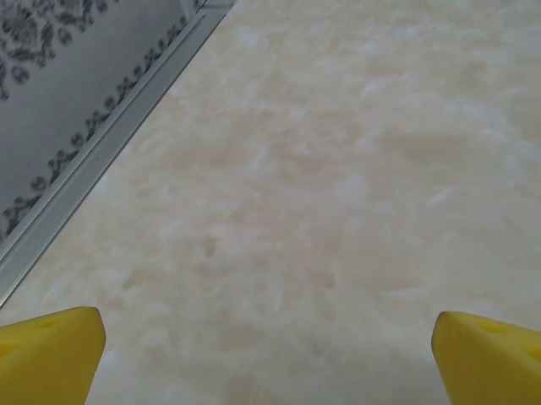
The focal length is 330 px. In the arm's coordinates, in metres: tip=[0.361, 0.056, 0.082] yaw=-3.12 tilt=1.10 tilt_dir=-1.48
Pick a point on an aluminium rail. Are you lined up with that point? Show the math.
Aluminium rail: at (93, 160)
Going straight down, the gripper lands at: (289, 373)
Error right in the image: about -0.173 m
Error up in the image: about 0.184 m
Image right, in the arm's axes = (cos(yaw), sin(yaw)) = (cos(-3.12), sin(-3.12)) = (-1.000, -0.022)
Image up, in the arm's axes = (-sin(yaw), cos(yaw)) = (0.022, -1.000)
Move = error right * image right + error up * image up = -0.173 * (-1.000, -0.022) + 0.184 * (0.022, -1.000) = (0.177, -0.180) m
Target = tip + move = (0.361, 0.056) + (0.177, -0.180) = (0.538, -0.124) m
Distance to move = sqrt(0.177^2 + (-0.180)^2) = 0.252 m
Lined up (within 0.02 m)? 0.252 >= 0.02, so no
